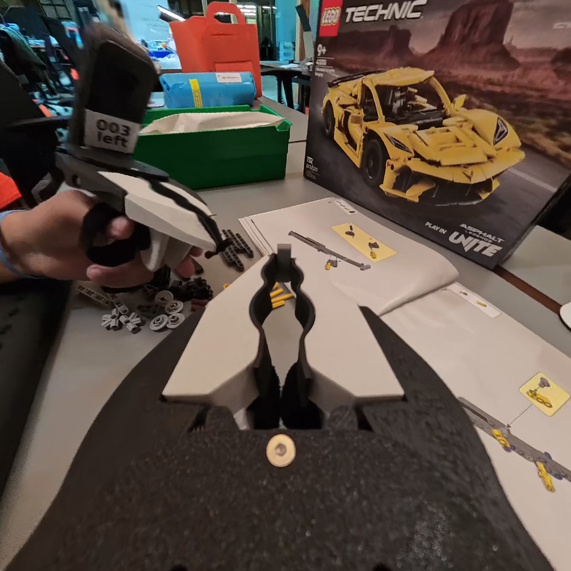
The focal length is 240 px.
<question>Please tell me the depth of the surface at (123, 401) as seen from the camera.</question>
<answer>62 mm.</answer>
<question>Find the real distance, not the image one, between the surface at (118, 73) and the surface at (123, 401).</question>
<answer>233 mm.</answer>
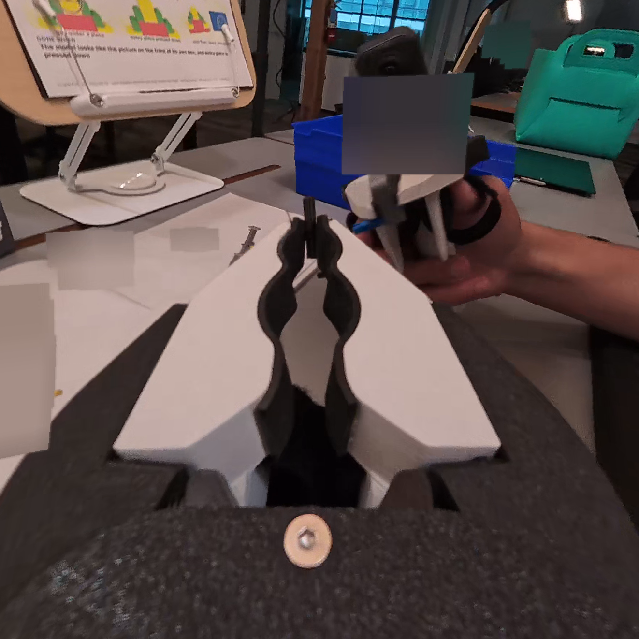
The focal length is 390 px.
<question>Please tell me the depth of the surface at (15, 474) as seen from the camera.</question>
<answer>64 mm.</answer>
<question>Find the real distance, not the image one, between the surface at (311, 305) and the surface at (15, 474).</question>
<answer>298 mm.</answer>
